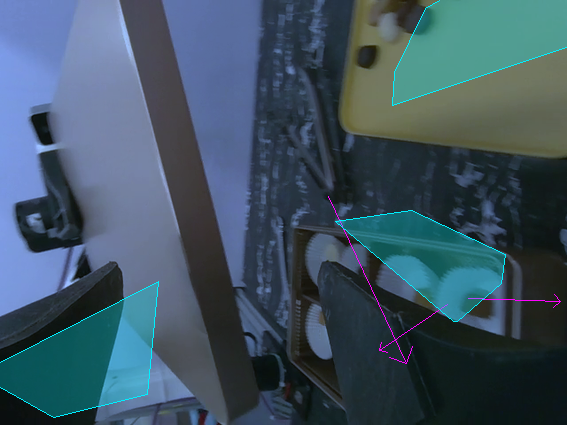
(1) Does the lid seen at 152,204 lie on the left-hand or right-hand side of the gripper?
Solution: Compared with the jaws, the lid seen at 152,204 is off to the left.
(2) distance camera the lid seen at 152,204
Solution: In this image, the depth of the lid seen at 152,204 is roughly 16.0 cm.
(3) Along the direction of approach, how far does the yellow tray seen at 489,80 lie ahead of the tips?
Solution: Looking down the gripper's axis, the fingertips are behind the yellow tray seen at 489,80 by 21.3 cm.
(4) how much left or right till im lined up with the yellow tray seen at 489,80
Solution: I need to move sideways to line up with the yellow tray seen at 489,80, and the move is 22.8 cm to the right.
